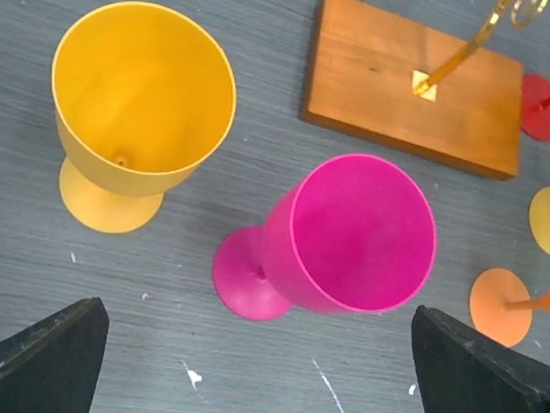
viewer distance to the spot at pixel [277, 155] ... 0.451 meters
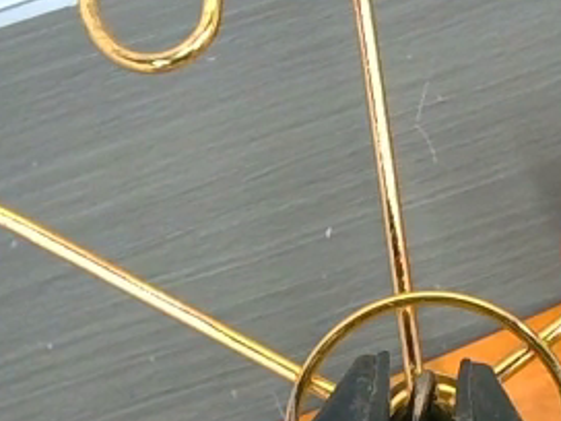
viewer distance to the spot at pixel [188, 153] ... 0.543 meters
